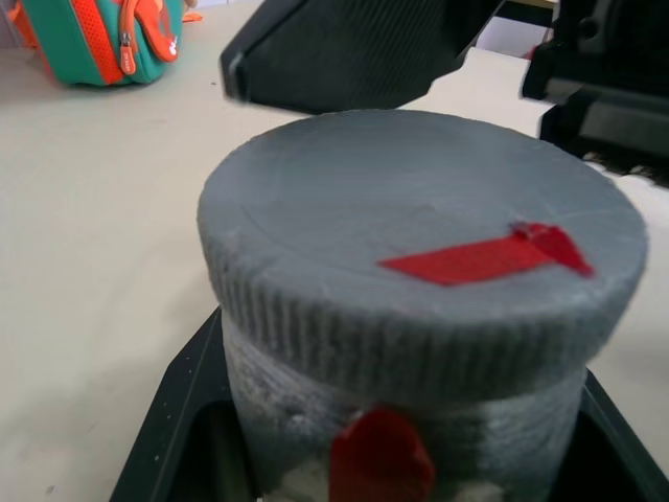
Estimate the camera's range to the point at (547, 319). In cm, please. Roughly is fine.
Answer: I'd say 5 cm.
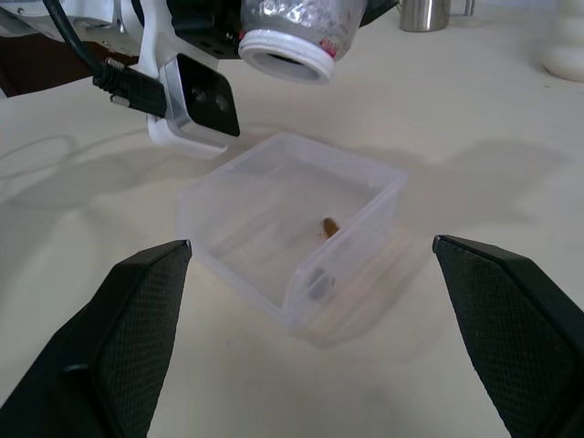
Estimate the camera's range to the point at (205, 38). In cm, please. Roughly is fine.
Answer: I'd say 19 cm.
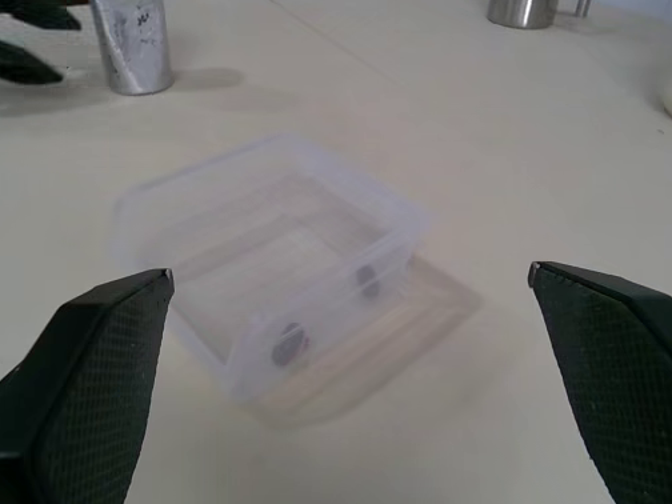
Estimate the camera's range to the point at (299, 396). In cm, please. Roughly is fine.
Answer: I'd say 21 cm.
